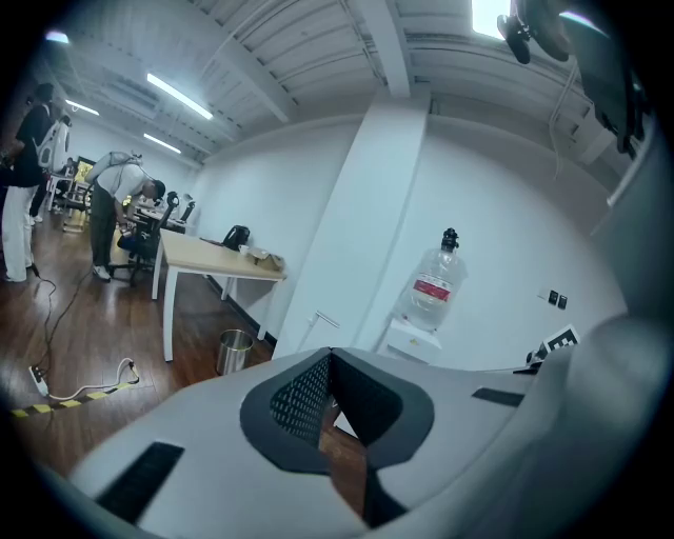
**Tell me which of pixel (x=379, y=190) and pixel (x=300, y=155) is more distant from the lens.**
pixel (x=300, y=155)

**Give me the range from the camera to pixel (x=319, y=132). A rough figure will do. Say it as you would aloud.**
one hundred sixty-eight centimetres

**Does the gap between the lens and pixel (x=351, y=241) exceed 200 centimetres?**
no

